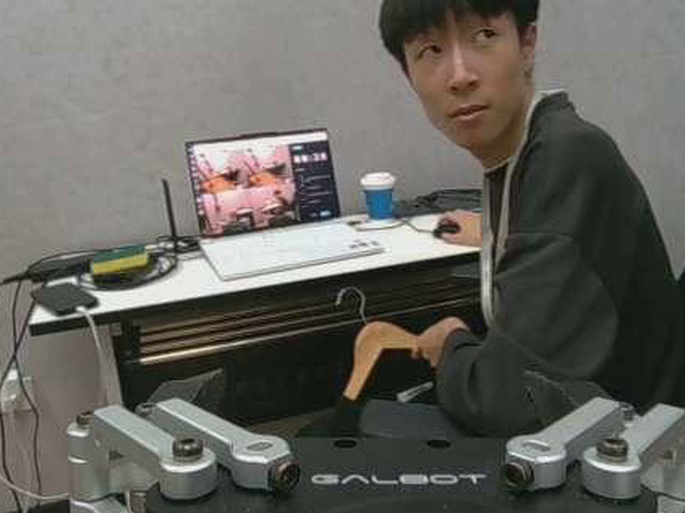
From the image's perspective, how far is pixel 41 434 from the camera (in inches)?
65.21

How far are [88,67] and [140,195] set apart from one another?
327 millimetres

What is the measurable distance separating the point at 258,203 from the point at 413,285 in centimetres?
40.9

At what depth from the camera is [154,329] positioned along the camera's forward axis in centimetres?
124.3

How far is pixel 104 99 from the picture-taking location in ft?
4.99

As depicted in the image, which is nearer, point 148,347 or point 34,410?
point 148,347

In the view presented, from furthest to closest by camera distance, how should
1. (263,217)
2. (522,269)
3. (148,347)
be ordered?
(263,217) > (148,347) > (522,269)

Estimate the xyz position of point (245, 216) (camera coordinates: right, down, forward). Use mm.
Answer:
(-224, -94, 1471)

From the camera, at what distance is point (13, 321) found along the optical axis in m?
1.56

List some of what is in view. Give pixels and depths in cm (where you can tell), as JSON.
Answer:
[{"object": "black cloth", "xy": [394, 415], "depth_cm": 75.8}, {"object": "hanger", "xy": [378, 345]}]

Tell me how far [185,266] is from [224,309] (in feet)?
0.53

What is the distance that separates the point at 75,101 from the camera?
1.50 meters

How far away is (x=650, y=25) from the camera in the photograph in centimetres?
126.2

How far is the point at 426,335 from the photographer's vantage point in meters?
0.99

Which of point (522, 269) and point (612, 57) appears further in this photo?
point (612, 57)

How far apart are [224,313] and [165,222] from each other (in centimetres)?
46.1

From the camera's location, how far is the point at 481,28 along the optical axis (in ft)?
2.29

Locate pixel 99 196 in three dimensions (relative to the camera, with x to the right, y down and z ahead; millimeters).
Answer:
(-602, -149, 1570)
